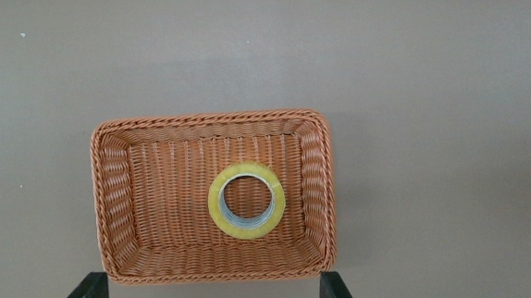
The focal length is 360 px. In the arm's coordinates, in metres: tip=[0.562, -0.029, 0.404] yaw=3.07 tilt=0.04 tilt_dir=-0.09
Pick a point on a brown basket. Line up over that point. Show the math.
Brown basket: pixel (155, 164)
Spot straight below the gripper: (240, 166)
Offset right in the picture: about -0.135 m
Offset up in the picture: about -0.002 m
Picture right, in the arm's axes = (cos(yaw), sin(yaw)) = (cos(3.07), sin(3.07)) = (-0.997, 0.072)
Picture up, in the arm's axes = (-sin(yaw), cos(yaw)) = (-0.072, -0.997)
Move = offset right * picture right + offset up * picture up = -0.135 * (-0.997, 0.072) + (-0.002) * (-0.072, -0.997) = (0.135, -0.008) m
Target = tip + move = (0.562, -0.029) + (0.135, -0.008) = (0.697, -0.037) m
Distance to move = sqrt(0.135^2 + (-0.008)^2) = 0.135 m
Lined up to begin with (within 0.02 m)? 0.135 >= 0.02, so no
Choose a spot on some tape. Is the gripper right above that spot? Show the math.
Tape: pixel (240, 228)
Spot straight below the gripper: (240, 166)
Offset right in the picture: about -0.002 m
Offset up in the picture: about -0.089 m
Picture right, in the arm's axes = (cos(yaw), sin(yaw)) = (cos(3.07), sin(3.07)) = (-0.997, 0.072)
Picture up, in the arm's axes = (-sin(yaw), cos(yaw)) = (-0.072, -0.997)
Move = offset right * picture right + offset up * picture up = -0.002 * (-0.997, 0.072) + (-0.089) * (-0.072, -0.997) = (0.008, 0.089) m
Target = tip + move = (0.562, -0.029) + (0.008, 0.089) = (0.570, 0.060) m
Distance to move = sqrt(0.008^2 + 0.089^2) = 0.089 m
Lined up (within 0.02 m)? 0.089 >= 0.02, so no
